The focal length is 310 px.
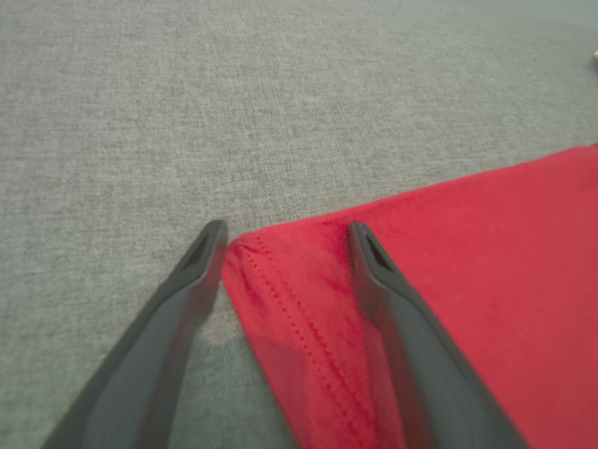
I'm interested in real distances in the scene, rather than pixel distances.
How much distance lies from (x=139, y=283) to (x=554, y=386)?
129 mm

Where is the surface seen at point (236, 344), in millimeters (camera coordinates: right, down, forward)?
(-17, 33, 83)

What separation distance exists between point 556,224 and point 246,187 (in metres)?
0.125

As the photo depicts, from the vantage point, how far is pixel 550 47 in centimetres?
19.8

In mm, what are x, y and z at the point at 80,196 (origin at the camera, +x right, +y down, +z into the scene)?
(-67, -9, 87)

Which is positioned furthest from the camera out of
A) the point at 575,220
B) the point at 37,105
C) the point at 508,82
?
the point at 508,82

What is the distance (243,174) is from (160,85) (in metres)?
0.051

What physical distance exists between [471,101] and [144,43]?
0.497 feet

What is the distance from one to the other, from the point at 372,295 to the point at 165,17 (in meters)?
0.147

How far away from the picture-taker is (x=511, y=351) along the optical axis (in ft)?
0.322

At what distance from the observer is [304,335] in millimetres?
85

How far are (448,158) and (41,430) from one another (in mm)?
156

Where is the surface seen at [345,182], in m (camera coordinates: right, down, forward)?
(0.017, -0.015, 0.111)

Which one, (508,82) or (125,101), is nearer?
(125,101)

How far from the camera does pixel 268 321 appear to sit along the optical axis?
8.6 cm

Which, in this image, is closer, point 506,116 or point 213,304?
point 213,304

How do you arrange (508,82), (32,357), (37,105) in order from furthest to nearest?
(508,82)
(37,105)
(32,357)

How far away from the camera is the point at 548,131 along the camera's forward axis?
5.98 inches

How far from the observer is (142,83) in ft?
0.361

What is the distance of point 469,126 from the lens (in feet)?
0.457

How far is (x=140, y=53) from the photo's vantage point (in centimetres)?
11.7

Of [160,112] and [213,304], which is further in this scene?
[160,112]

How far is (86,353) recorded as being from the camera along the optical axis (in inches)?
2.87
